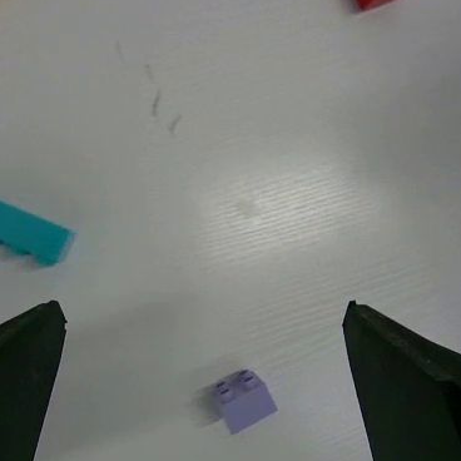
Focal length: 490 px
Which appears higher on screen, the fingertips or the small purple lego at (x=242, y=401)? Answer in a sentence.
In the picture, the fingertips appear higher than the small purple lego at (x=242, y=401).

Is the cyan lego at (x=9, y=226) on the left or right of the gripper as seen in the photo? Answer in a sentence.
With respect to the fingers, the cyan lego at (x=9, y=226) is located on the left.

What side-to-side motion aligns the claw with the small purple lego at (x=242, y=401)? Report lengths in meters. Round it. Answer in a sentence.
To line the gripper up with the small purple lego at (x=242, y=401), it needs to move 0.02 meters right.

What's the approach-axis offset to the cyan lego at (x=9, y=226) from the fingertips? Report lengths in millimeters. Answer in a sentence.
Measured along the approach axis, the fingertips are short of the cyan lego at (x=9, y=226) by 105 millimeters.

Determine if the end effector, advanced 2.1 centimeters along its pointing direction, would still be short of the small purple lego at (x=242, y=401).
yes

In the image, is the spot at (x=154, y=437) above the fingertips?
No.

